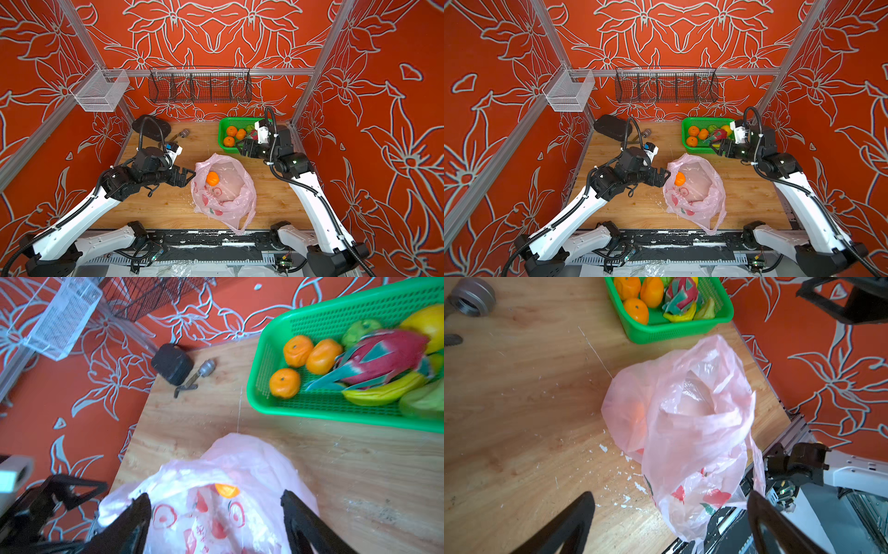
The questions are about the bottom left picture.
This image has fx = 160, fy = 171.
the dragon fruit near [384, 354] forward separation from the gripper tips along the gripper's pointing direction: 20.5 cm
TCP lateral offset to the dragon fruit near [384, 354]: right 28.1 cm
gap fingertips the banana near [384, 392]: 37.3 cm
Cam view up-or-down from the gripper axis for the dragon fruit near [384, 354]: up
